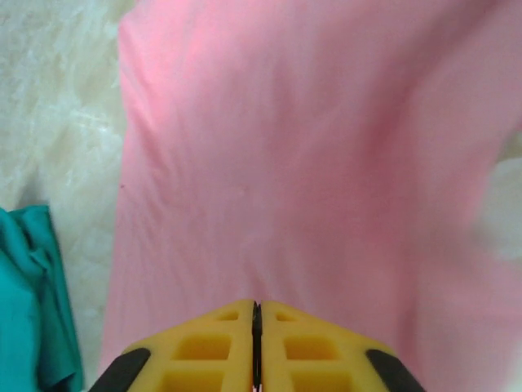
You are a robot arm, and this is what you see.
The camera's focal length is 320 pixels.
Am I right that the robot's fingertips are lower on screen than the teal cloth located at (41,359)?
no
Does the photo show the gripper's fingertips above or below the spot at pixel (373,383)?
above
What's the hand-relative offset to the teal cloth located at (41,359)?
173 millimetres to the left, 155 millimetres down, 101 millimetres forward
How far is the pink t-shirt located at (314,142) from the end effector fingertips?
95 millimetres
